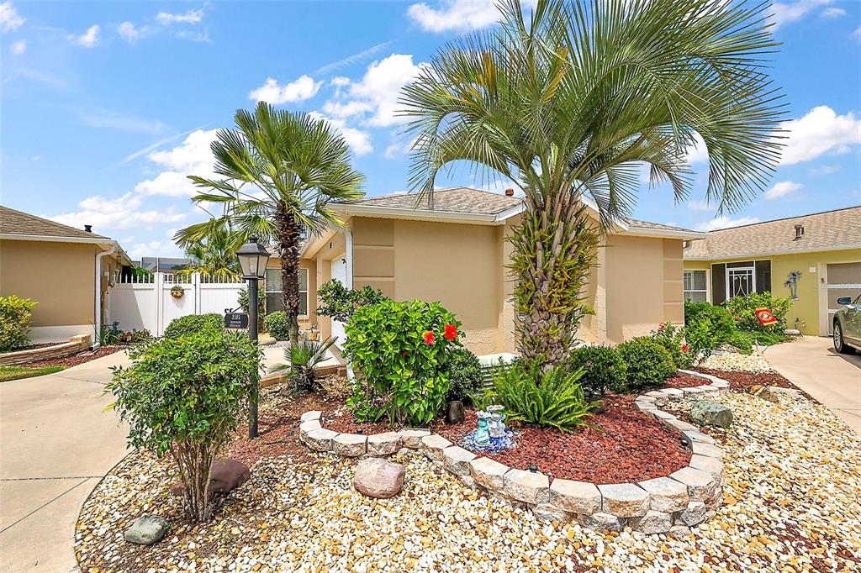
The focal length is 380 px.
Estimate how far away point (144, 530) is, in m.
3.039
